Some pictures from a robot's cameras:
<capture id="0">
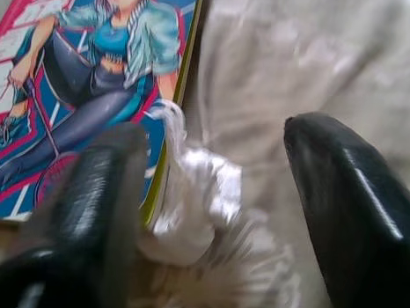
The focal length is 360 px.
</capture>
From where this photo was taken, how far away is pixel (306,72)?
Its depth is about 213 mm.
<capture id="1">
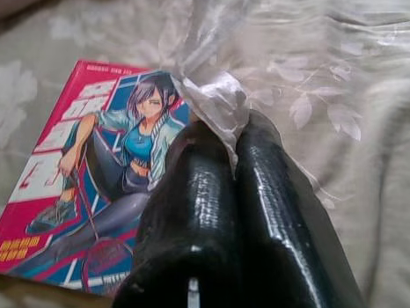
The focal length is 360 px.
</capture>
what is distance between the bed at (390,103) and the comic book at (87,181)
Just about 294 mm.
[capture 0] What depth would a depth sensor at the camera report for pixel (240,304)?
167 mm, roughly.
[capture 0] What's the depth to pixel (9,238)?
Its depth is about 193 mm.
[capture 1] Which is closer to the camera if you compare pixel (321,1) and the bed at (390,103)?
The bed at (390,103) is in front.
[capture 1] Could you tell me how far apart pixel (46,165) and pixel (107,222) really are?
Best guess: 82 mm.
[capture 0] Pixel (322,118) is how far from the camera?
Maybe 94 mm.
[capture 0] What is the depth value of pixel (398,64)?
About 206 mm from the camera.
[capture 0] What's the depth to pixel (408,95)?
Estimated at 196 mm.
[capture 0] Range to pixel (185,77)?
210 mm from the camera.
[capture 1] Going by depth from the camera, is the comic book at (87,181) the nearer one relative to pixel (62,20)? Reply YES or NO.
YES
